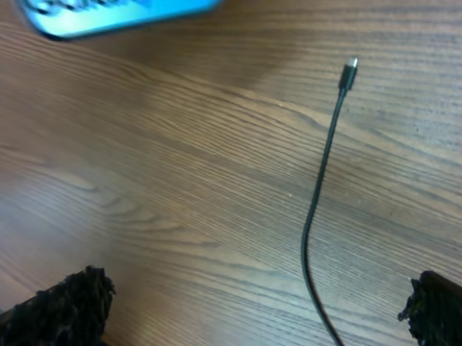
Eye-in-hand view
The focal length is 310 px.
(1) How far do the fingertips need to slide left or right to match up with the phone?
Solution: left by 73 mm
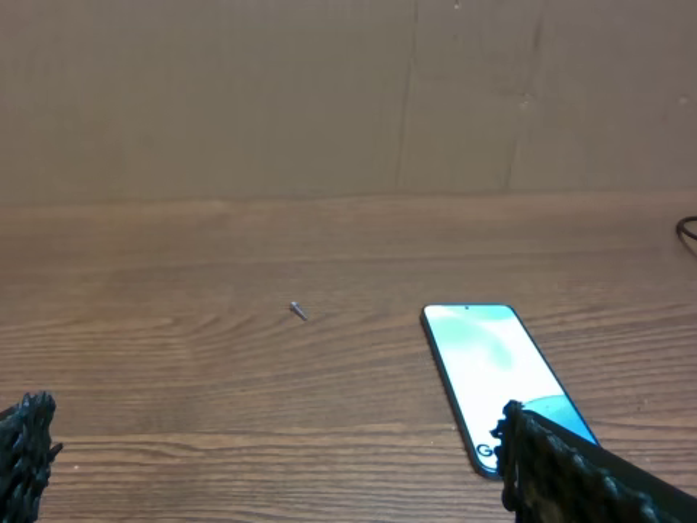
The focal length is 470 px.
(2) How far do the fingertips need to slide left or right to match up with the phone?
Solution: right by 151 mm
